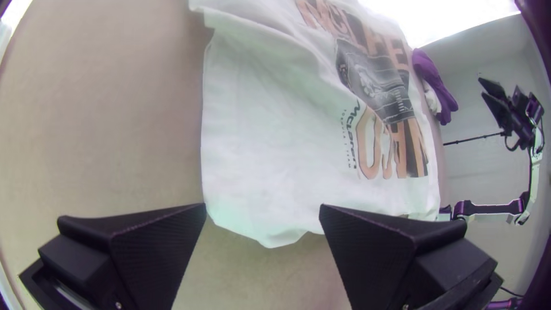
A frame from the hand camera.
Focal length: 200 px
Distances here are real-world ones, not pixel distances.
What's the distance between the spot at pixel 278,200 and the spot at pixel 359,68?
Approximately 10.1 inches.
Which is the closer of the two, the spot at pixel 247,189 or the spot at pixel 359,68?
The spot at pixel 247,189, I think.
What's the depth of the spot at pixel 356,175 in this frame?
Depth: 8.5 inches.
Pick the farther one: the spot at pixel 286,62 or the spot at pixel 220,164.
That would be the spot at pixel 286,62.
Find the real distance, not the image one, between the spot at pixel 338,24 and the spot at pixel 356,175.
roughly 10.2 inches
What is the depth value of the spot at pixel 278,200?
It's 6.5 inches away.
